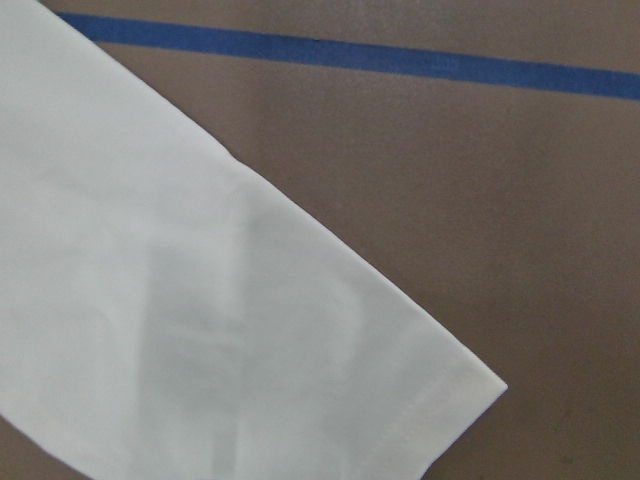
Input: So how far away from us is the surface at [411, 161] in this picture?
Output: Its depth is about 17.3 centimetres.
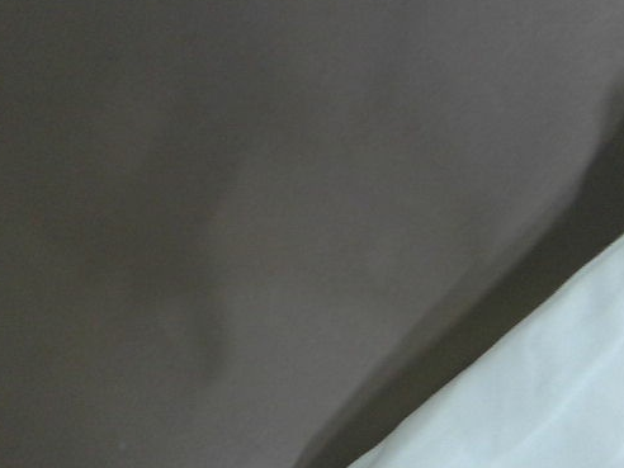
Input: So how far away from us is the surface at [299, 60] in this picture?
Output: Its depth is about 17.8 centimetres.
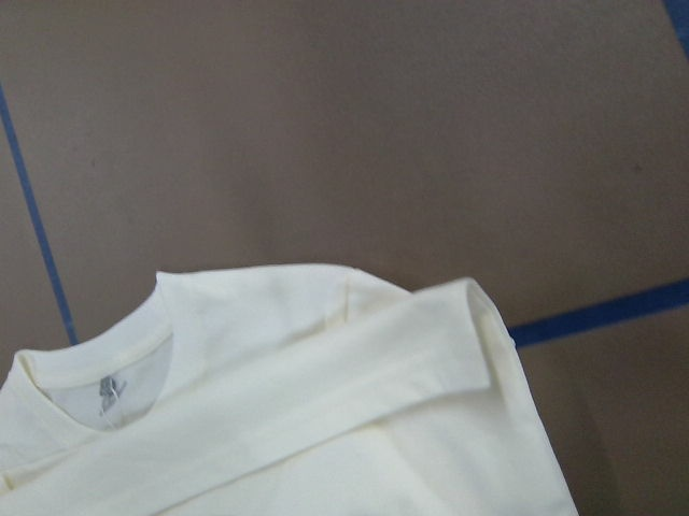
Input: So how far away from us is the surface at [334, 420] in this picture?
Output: Its depth is about 25.7 centimetres.
